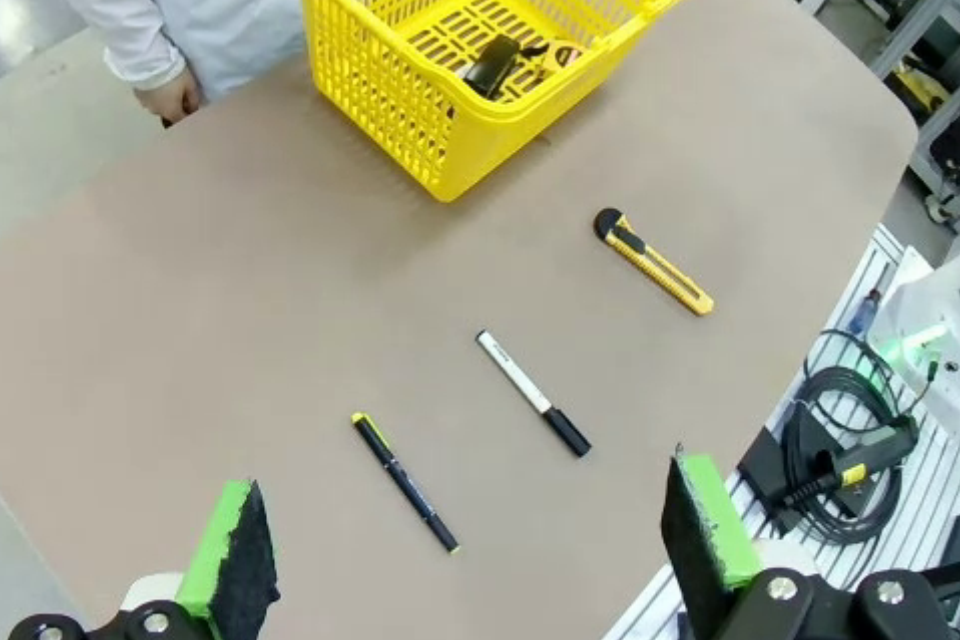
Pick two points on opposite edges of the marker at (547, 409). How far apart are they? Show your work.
Actual size ≈ 13.7 cm
Edges: (479, 332), (585, 452)
Size in the image = √((585 − 479)² + (452 − 332)²) = 160 px
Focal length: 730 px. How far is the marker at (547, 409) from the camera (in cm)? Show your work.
Depth = focal length × actual size ÷ size in the image = 730 × 13.7 ÷ 160 = 62.5 cm
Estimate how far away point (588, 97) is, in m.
0.775
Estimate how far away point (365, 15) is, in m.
0.518
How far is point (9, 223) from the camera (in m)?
1.532
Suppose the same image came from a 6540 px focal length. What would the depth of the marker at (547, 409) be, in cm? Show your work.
Depth = focal length × actual size ÷ size in the image = 6540 × 13.7 ÷ 160 = 560.0 cm
